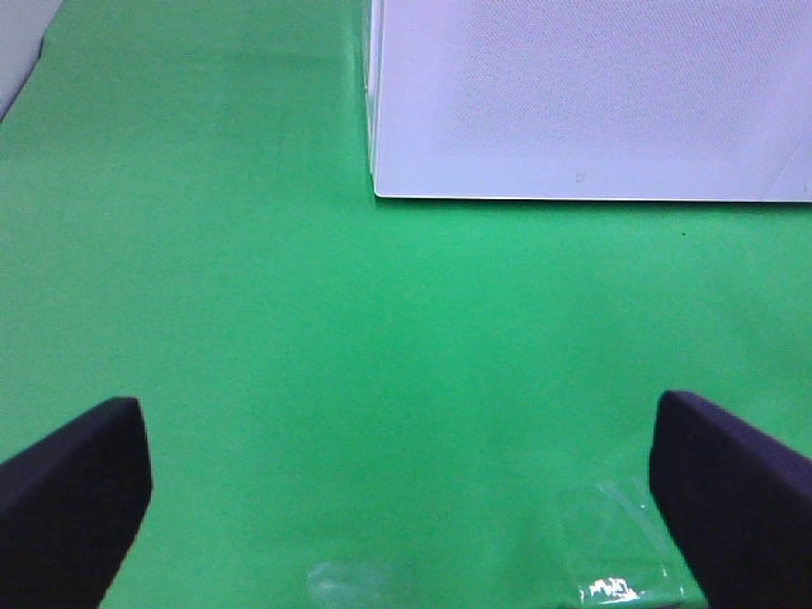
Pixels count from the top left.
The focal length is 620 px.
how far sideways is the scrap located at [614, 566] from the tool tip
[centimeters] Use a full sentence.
To be in line with the scrap located at [614, 566], the fingertips should slide 11.7 centimeters right.
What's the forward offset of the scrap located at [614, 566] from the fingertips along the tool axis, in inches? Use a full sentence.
The along-axis distance from the fingertips to the scrap located at [614, 566] works out to 6.4 inches.
